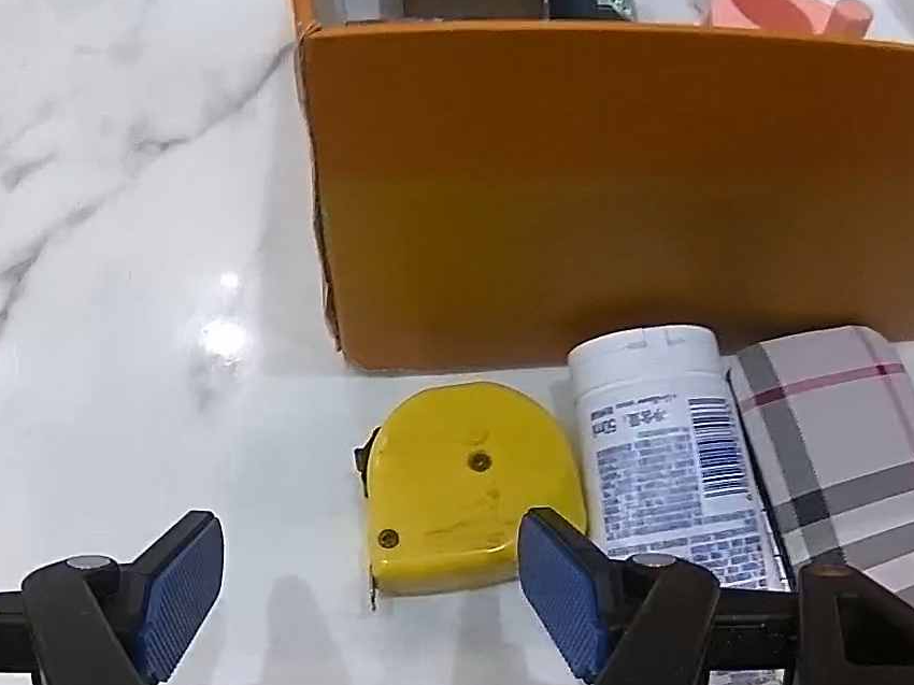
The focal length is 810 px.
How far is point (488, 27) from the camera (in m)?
0.128
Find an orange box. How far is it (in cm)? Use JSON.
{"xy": [742, 186], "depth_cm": 15.9}
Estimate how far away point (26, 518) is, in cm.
20.6
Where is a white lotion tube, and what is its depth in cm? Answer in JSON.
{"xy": [672, 462], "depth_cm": 17.9}
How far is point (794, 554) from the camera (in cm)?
17.2
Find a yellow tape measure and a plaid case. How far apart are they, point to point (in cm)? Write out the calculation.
Yellow tape measure: pixel (468, 491), depth ≈ 18.4 cm
Plaid case: pixel (855, 466), depth ≈ 17.7 cm
Difference across the image ≈ 10.2 cm
Depth difference = 18.4 − 17.7 = 0.7 cm
Total distance = √(difference across the image² + depth difference²) = √(10.2² + 0.7²) = 10.2 cm
